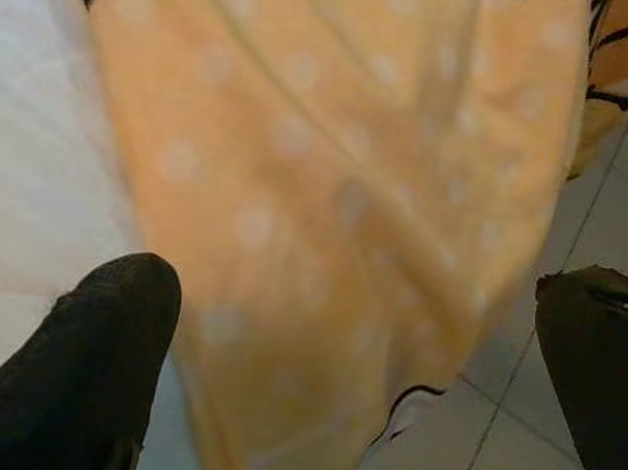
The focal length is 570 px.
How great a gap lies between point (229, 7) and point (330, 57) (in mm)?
30

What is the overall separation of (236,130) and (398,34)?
0.197ft

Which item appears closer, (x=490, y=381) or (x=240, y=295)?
(x=240, y=295)

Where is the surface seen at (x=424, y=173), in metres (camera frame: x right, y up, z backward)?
(0.034, 0.019, -0.176)

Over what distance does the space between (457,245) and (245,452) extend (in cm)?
9.4

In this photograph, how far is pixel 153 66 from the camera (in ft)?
0.47

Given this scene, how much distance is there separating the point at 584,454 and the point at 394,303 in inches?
3.69

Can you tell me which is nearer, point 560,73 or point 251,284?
point 251,284

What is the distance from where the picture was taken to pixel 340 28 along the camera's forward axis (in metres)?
0.16

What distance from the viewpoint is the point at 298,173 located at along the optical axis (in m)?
0.15

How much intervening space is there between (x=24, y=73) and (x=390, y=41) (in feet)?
0.33

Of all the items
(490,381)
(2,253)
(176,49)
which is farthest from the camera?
(490,381)

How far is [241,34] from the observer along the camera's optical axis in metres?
0.15

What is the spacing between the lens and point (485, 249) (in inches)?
7.82

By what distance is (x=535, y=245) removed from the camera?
21.3cm

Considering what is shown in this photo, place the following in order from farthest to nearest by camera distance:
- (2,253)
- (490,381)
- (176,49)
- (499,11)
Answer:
(490,381) > (499,11) > (176,49) > (2,253)

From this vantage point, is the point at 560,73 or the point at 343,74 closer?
the point at 343,74

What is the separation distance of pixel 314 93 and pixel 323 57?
11mm

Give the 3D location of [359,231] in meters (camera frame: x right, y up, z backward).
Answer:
(0.013, 0.001, -0.161)

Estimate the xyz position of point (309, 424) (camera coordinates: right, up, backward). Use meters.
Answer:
(-0.001, -0.054, -0.159)

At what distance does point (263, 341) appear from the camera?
14.2 centimetres

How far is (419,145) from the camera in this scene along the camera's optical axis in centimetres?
17.3

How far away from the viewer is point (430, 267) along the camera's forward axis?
0.582 feet
